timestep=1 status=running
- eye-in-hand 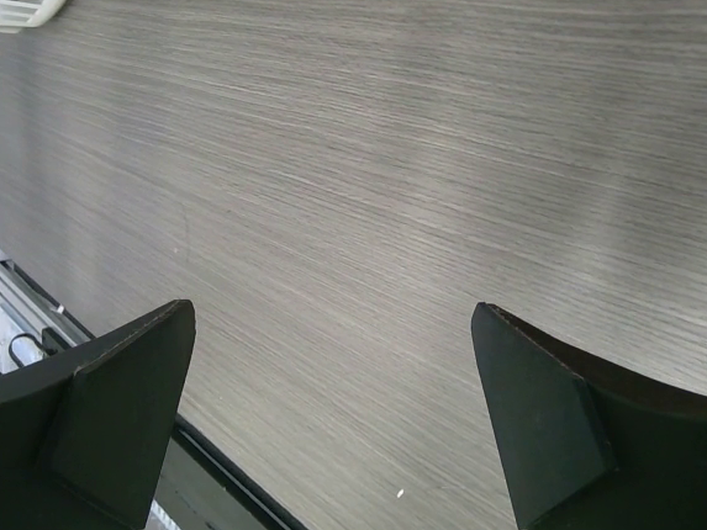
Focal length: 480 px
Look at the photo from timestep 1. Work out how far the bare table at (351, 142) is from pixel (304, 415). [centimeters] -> From the bare table at (351, 142) to pixel (304, 415) it is 21.5 centimetres.
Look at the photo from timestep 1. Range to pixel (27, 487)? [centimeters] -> The distance between the camera and pixel (27, 487) comes out to 7.0 centimetres.
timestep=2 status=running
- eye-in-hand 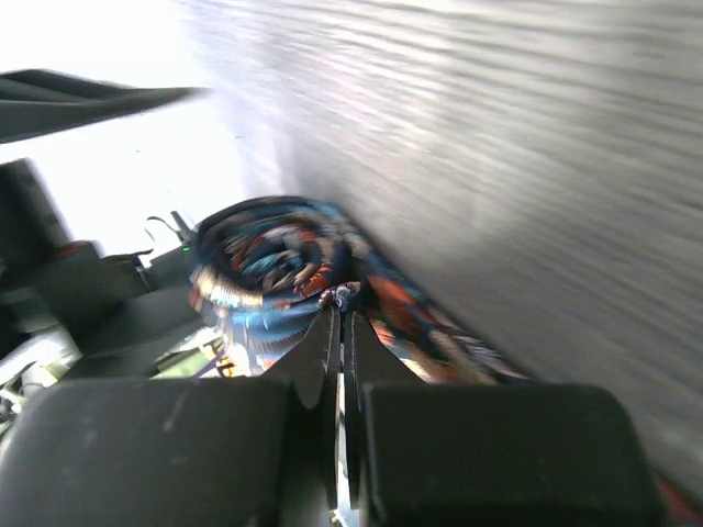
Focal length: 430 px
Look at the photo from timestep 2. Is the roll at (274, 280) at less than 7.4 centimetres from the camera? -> No
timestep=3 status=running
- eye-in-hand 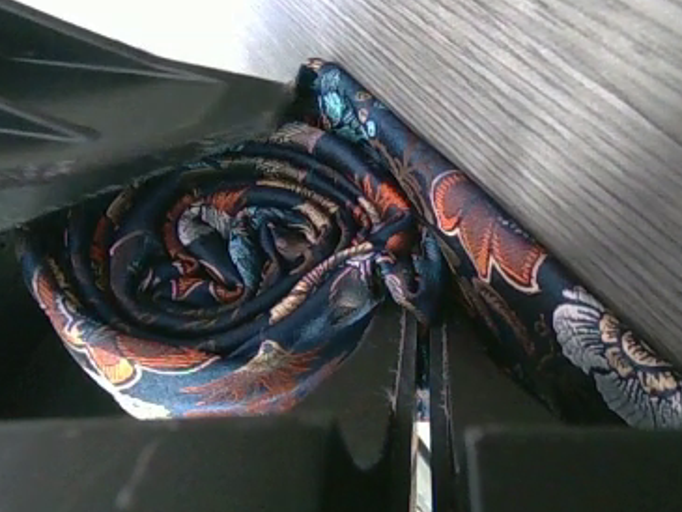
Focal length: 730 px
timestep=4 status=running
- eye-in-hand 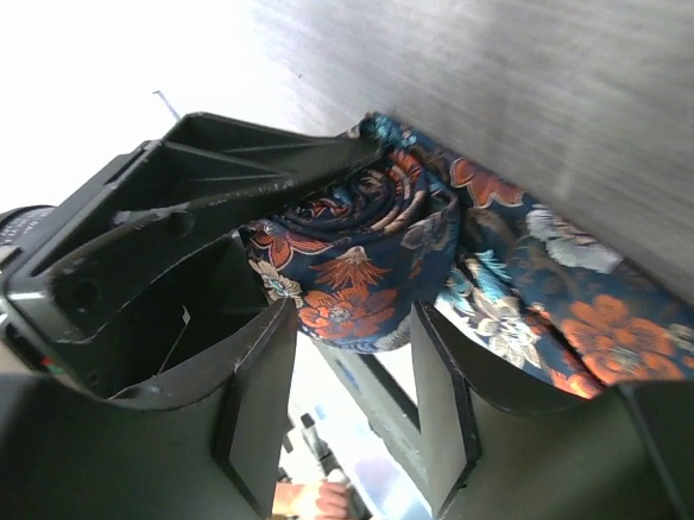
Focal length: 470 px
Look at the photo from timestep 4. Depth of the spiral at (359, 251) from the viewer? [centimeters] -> The estimated depth of the spiral at (359, 251) from the camera is 14.4 centimetres.
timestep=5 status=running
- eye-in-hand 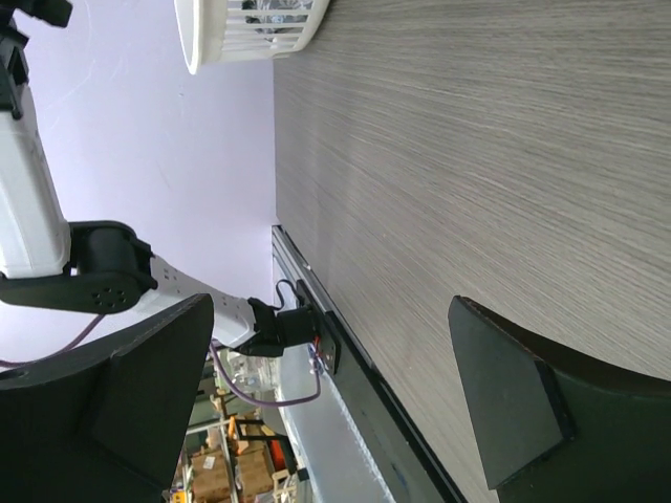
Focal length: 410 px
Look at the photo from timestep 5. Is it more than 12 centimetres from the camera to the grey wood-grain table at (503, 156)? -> Yes
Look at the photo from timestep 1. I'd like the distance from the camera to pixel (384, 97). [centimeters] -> The z-distance from the camera to pixel (384, 97) is 28.7 centimetres.
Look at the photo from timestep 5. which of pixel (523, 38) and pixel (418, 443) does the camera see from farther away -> Between pixel (523, 38) and pixel (418, 443), the more distant from the lens is pixel (418, 443).
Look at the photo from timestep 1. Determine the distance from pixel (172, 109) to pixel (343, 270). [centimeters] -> Pixel (172, 109) and pixel (343, 270) are 22.1 centimetres apart.
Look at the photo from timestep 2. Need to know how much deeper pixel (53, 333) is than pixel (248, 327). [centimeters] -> Seen from the camera, pixel (53, 333) lies further off than pixel (248, 327) by about 4.7 centimetres.
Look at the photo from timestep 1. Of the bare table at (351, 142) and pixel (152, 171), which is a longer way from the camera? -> When the bare table at (351, 142) and pixel (152, 171) are compared by camera distance, the farther is pixel (152, 171).
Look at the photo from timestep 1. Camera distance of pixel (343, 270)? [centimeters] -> The distance from the camera to pixel (343, 270) is 33.1 centimetres.
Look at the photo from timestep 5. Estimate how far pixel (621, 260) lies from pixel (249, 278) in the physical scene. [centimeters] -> In the real scene, pixel (249, 278) and pixel (621, 260) are separated by 86.2 centimetres, point to point.
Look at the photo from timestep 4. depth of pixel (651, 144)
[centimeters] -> Along the camera's viewing axis, pixel (651, 144) is 9.5 centimetres out.
